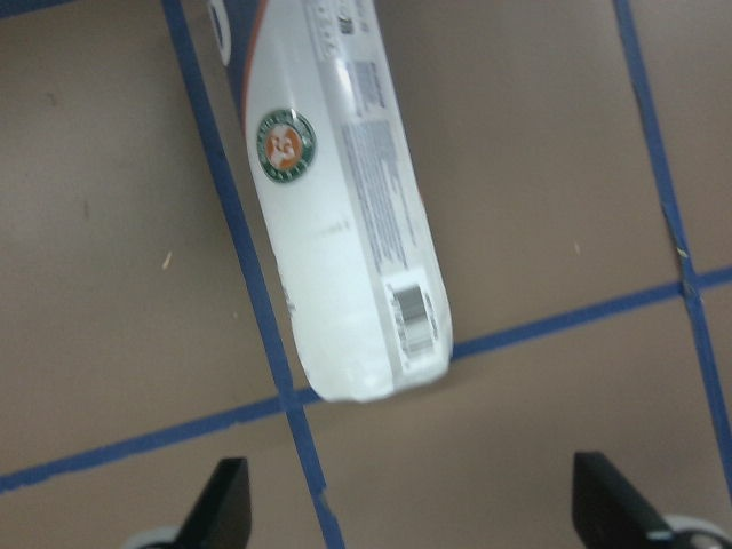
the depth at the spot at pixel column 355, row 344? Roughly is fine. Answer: The spot at pixel column 355, row 344 sits about 0.22 m away.
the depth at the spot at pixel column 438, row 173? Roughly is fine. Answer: The spot at pixel column 438, row 173 sits about 0.30 m away.
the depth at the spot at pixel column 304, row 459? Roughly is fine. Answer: The spot at pixel column 304, row 459 sits about 0.30 m away.
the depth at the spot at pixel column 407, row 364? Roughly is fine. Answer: The spot at pixel column 407, row 364 sits about 0.23 m away.
